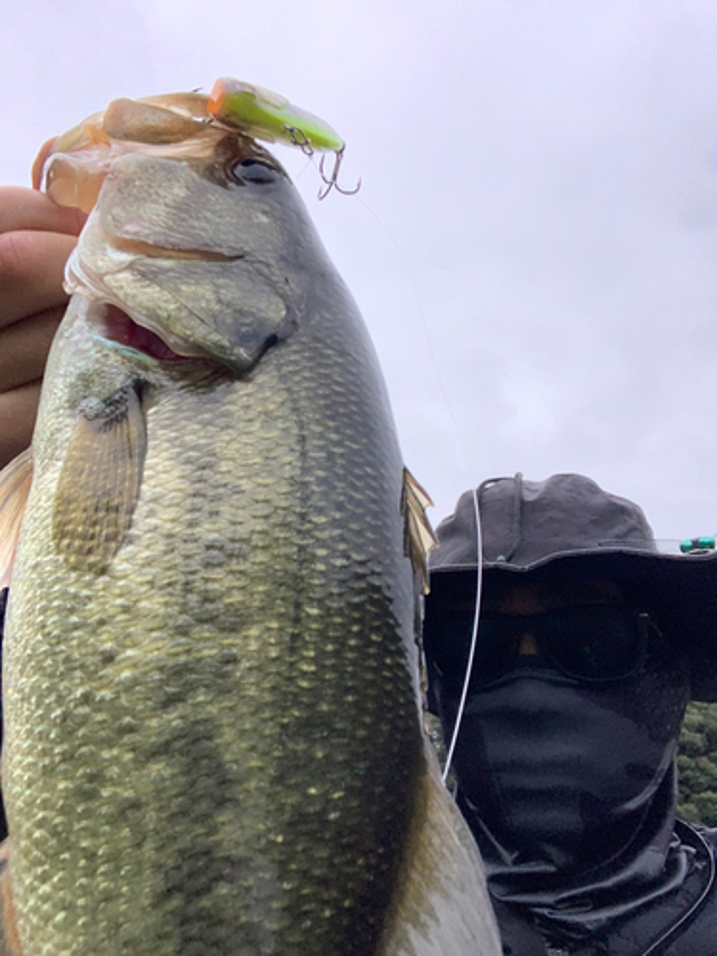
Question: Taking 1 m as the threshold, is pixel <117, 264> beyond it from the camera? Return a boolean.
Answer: false

